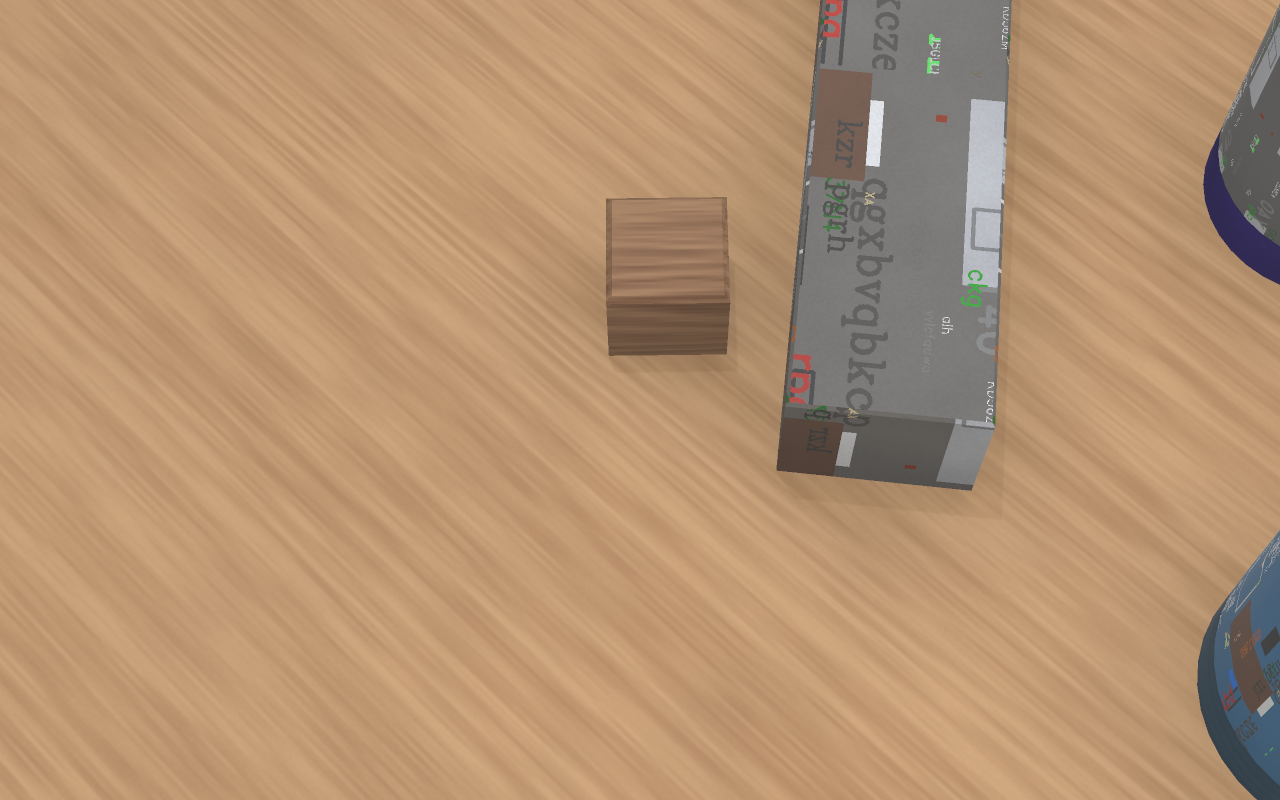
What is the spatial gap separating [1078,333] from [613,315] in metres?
0.118

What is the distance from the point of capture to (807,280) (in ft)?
1.434

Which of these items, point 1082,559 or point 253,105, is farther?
point 253,105

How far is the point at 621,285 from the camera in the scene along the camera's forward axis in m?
0.446

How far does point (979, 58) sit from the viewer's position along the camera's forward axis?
1.522 feet

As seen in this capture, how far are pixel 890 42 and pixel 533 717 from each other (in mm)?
186

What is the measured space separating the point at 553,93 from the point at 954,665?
0.186 meters

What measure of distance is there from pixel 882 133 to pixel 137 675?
0.217 metres

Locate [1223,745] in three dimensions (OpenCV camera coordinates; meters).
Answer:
(0.130, 0.077, 0.421)

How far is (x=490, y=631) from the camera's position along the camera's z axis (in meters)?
0.439

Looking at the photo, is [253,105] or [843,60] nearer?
[843,60]

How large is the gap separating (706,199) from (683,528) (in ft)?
0.261

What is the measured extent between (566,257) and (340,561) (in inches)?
3.86

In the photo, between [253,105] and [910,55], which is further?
[253,105]

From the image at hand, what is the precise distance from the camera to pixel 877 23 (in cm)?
46.9

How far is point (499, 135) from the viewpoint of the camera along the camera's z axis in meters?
0.500

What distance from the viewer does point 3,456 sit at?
1.509 feet

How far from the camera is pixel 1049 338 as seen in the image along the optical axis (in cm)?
47.2

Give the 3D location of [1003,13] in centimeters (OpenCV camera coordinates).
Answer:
(9.0, -9.6, 47.0)

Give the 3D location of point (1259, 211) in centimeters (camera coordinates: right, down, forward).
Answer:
(15.2, -4.6, 46.3)

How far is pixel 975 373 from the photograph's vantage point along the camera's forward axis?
426mm
